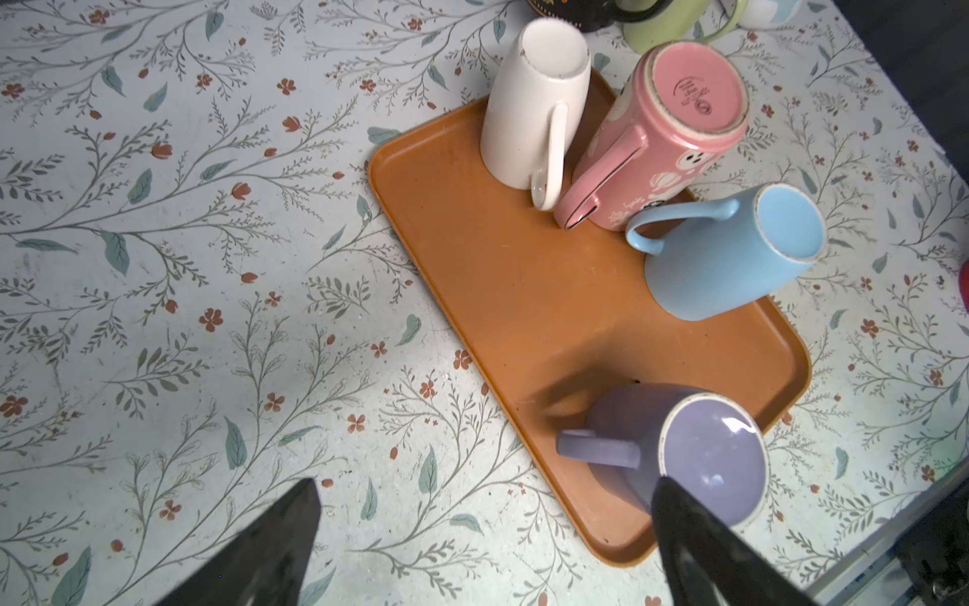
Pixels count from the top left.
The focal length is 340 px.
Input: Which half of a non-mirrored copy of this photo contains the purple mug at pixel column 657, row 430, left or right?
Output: Right
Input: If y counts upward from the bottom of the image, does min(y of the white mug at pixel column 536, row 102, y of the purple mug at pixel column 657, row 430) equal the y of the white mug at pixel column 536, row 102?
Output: No
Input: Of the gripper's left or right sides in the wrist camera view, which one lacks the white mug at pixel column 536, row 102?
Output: Left
